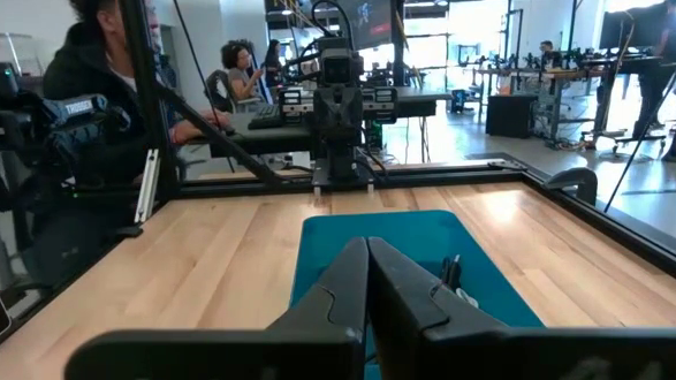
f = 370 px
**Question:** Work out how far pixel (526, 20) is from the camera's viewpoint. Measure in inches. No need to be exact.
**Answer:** 170 inches

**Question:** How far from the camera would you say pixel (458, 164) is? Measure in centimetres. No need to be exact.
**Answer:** 84 centimetres

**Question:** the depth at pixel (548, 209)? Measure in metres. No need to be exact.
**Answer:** 0.61 metres

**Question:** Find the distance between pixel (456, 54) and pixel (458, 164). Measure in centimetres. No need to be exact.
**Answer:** 422 centimetres

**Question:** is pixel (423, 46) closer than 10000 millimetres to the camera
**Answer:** Yep

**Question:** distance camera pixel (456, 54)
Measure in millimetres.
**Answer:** 4560 millimetres

